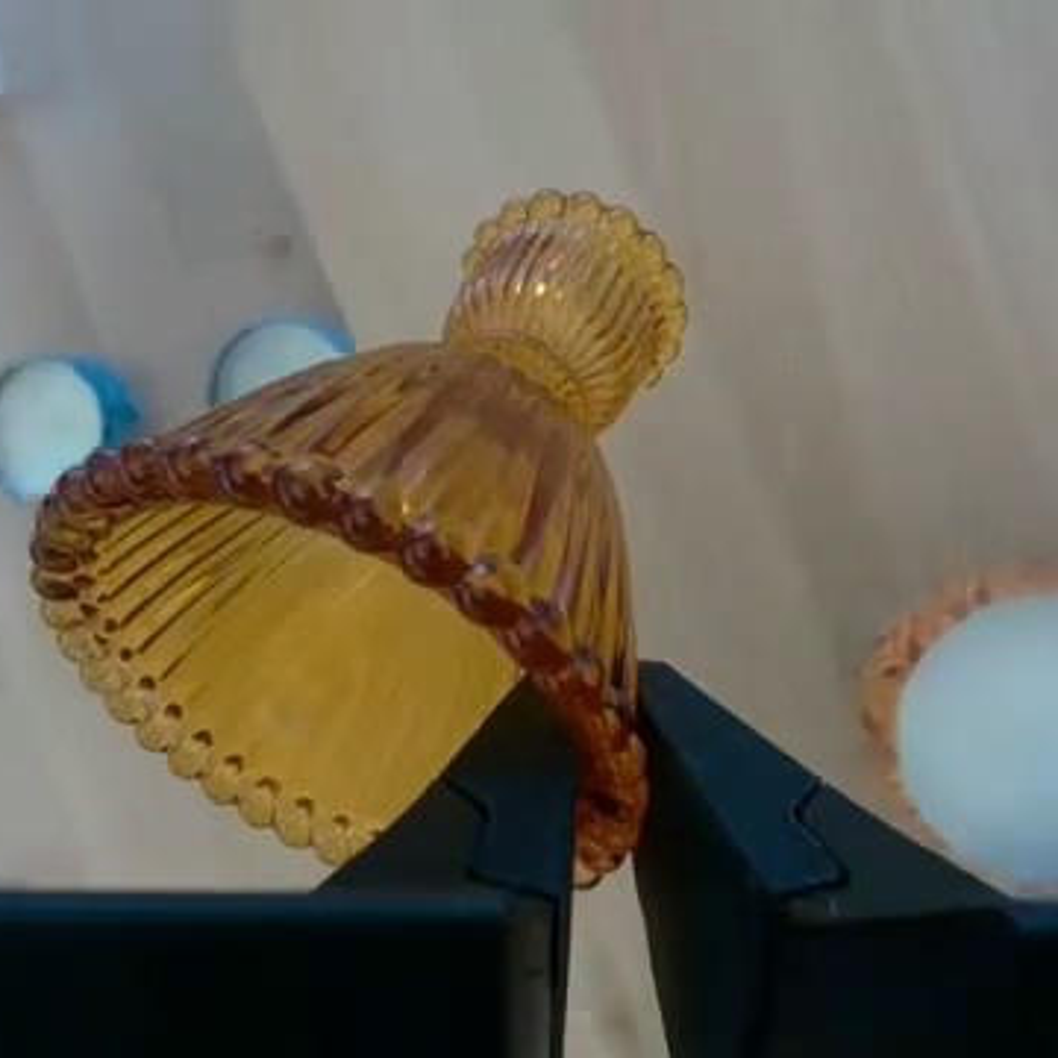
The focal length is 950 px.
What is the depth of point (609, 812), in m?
0.085
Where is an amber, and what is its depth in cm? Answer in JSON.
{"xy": [310, 574], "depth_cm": 13.1}
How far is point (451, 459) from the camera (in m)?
0.093
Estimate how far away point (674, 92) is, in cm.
22.0
